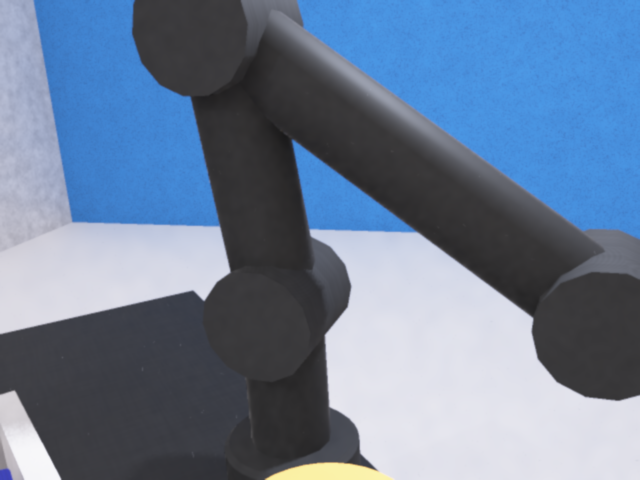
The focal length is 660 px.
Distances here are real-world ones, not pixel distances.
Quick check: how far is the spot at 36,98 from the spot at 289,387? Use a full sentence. The distance of the spot at 36,98 from the spot at 289,387 is about 3.85m.
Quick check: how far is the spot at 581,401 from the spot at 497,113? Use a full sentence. The distance of the spot at 581,401 from the spot at 497,113 is about 1.72m.
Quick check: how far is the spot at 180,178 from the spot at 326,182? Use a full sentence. The distance of the spot at 180,178 from the spot at 326,182 is about 0.89m.
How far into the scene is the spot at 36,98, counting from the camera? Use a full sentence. From where the picture was taken, the spot at 36,98 is about 3.81m away.
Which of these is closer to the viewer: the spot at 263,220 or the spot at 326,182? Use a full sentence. Measured from the camera, the closer of the spot at 263,220 and the spot at 326,182 is the spot at 263,220.
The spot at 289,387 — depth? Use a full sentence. The range from the camera to the spot at 289,387 is 0.44m.
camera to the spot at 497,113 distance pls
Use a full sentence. Measured from the camera, the spot at 497,113 is 3.17m away.
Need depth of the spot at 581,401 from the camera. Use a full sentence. The scene depth at the spot at 581,401 is 1.82m.
